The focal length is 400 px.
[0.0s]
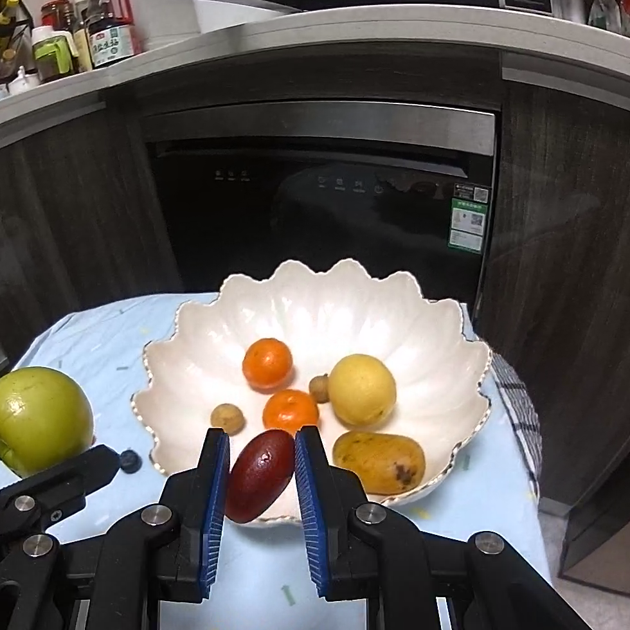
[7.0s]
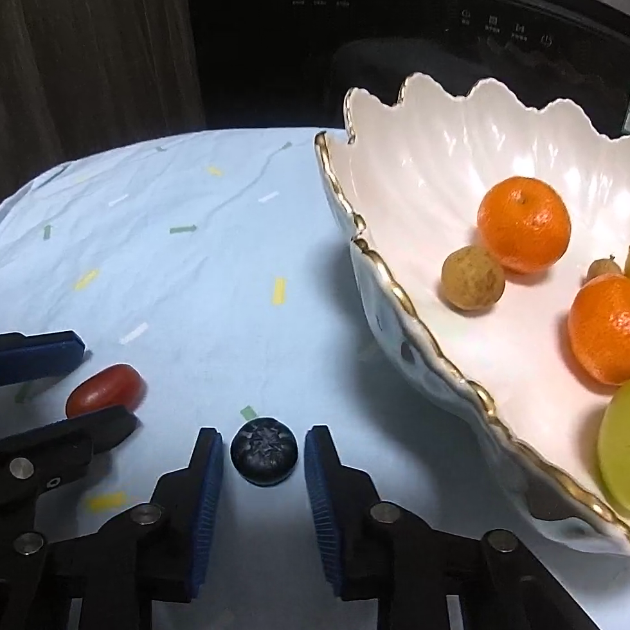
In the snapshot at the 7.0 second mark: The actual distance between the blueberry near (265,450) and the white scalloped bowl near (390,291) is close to 6.6 centimetres.
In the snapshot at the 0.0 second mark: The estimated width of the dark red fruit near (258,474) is 1.8 centimetres.
